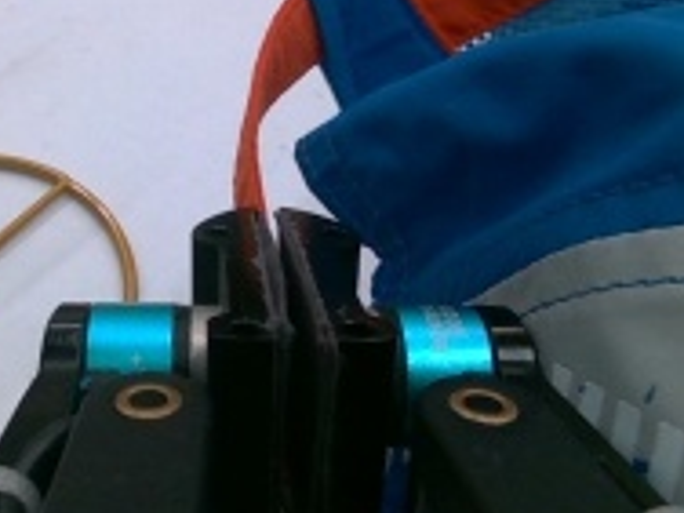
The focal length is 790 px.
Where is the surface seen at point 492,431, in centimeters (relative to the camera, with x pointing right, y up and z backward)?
(1.3, -1.5, -7.2)

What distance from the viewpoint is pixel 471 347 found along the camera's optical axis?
8.7cm

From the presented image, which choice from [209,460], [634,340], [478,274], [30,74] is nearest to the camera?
[209,460]

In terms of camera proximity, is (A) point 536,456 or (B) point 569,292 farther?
(B) point 569,292

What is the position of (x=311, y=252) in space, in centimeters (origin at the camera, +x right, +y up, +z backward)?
(-0.4, 0.0, -10.3)

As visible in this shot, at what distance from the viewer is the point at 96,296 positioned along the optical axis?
0.933 feet

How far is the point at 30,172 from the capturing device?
318 mm

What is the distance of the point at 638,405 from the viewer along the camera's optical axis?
93 mm

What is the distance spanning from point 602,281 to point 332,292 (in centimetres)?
3.1

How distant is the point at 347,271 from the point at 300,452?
0.024m

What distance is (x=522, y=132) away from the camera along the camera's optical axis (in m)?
0.115

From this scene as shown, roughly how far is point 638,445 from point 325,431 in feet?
0.113

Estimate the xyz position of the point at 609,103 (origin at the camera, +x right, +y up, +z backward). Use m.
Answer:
(0.032, 0.019, -0.104)

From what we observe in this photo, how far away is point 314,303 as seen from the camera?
3.52 inches

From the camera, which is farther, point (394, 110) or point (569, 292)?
point (394, 110)

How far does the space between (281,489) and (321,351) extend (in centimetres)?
1.8

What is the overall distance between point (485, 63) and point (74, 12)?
334mm

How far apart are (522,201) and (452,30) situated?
0.048 meters

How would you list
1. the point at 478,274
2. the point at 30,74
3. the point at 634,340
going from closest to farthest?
the point at 634,340 → the point at 478,274 → the point at 30,74

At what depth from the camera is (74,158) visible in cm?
32.8

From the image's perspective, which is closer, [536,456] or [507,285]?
[536,456]

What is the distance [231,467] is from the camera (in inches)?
3.32

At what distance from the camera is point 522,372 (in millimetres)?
86
